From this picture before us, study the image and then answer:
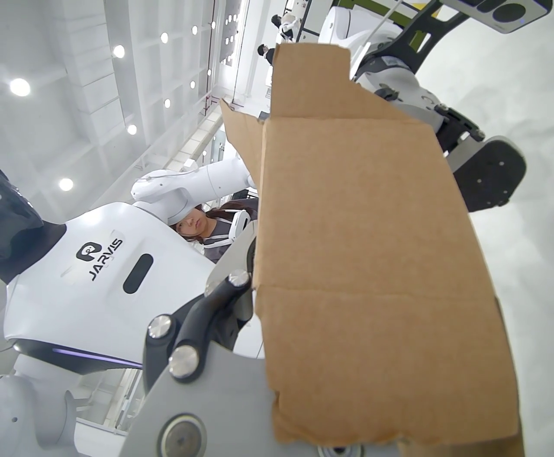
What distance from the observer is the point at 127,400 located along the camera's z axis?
4182 millimetres

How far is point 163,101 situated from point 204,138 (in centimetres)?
149.4

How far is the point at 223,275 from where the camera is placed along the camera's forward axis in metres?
0.092

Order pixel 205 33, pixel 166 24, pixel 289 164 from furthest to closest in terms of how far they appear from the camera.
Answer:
pixel 205 33 > pixel 166 24 > pixel 289 164

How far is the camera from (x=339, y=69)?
0.092m

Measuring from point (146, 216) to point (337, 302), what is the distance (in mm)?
437

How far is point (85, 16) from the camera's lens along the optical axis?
302.8cm

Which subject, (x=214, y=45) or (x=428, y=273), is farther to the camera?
(x=214, y=45)

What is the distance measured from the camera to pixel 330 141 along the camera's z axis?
8.9 centimetres

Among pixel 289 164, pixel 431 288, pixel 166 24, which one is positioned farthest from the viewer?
pixel 166 24

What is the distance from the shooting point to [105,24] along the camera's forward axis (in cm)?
338.4

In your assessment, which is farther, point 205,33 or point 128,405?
point 205,33

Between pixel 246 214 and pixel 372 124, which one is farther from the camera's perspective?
pixel 246 214

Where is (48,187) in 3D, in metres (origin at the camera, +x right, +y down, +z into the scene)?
(-3.957, -0.521, 3.406)

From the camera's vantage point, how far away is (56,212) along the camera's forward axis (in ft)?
11.934

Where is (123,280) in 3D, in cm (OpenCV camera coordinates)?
(-22.9, 9.9, 31.2)

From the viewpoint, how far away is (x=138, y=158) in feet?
16.719

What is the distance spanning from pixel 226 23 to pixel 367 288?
8.312 m

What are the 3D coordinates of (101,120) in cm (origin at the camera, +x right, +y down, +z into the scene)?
(-344.4, -196.1, 400.9)

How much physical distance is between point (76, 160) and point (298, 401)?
532.2cm

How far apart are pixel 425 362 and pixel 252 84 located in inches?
301.71

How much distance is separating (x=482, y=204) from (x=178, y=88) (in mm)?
7099

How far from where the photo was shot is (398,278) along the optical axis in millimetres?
63
